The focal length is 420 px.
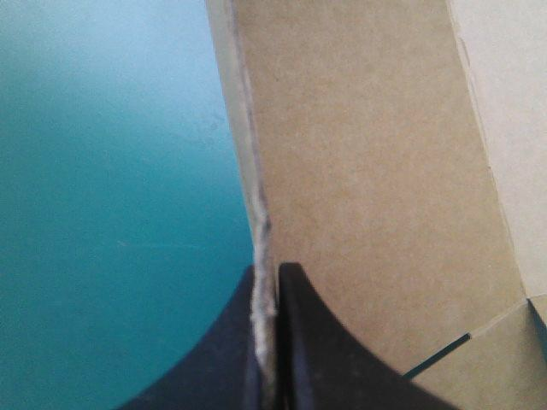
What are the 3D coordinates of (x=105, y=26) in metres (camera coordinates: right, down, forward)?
(-0.134, -0.129, 0.348)

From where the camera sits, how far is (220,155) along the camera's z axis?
1.051ft

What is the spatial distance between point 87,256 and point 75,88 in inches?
5.56

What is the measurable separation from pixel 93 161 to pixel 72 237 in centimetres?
6.7

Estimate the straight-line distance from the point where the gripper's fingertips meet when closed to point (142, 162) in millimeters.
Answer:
247

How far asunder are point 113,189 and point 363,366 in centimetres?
31.3

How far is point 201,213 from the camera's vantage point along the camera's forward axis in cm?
32.5

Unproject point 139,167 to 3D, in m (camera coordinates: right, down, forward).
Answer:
(-0.104, -0.013, 0.339)

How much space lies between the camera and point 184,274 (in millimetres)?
329

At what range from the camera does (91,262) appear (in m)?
0.352

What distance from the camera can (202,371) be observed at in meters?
0.069

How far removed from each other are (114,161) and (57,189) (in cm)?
6.0

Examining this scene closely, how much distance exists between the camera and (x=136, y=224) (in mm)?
340

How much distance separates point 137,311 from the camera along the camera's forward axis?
0.340 m

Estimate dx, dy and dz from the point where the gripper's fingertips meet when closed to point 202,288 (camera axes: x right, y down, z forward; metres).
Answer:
(-0.053, 0.049, 0.205)

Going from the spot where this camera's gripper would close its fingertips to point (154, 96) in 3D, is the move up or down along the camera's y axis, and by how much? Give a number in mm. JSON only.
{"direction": "up", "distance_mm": 101}

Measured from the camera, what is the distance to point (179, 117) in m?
0.330

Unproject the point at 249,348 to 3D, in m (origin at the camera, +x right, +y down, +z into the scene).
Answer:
(-0.004, 0.030, 0.076)

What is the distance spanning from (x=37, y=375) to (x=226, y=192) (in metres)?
0.235

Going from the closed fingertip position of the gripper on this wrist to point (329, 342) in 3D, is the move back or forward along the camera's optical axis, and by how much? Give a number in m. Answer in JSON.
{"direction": "back", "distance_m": 0.043}

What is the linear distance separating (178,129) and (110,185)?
0.075m

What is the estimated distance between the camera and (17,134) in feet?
1.241
